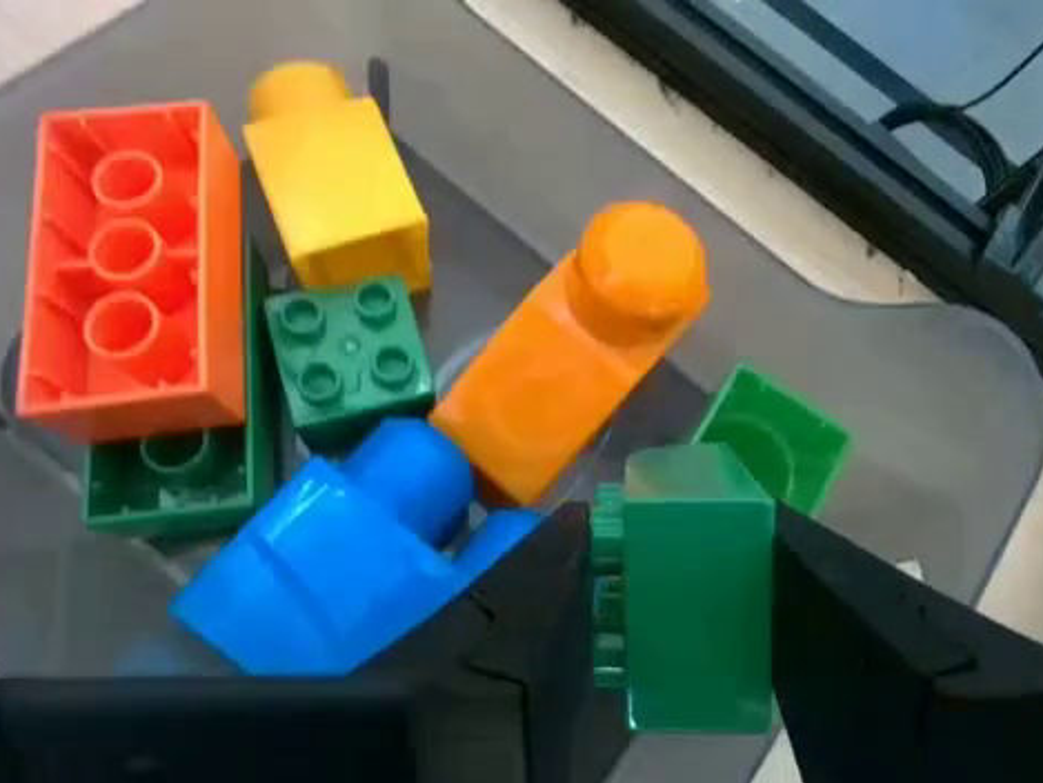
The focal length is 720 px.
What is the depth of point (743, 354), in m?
0.210
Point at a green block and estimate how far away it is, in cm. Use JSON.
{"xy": [688, 583], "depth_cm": 9.1}
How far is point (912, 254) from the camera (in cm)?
22.2
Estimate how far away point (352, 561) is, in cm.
13.6
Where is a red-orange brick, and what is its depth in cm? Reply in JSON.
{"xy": [123, 263], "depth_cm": 13.8}
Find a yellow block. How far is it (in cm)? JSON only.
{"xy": [334, 181], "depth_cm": 16.1}
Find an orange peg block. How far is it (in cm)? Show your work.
Location: (574, 354)
Opposite edges: (474, 469), (684, 221)
Size in pixels = √((684 - 474)² + (469 - 221)²) = 325 px
Real size ≈ 6.9 cm
Distance from the camera = focal length · real size / size in pixels = 720 · 6.9 / 325 = 15.3 cm
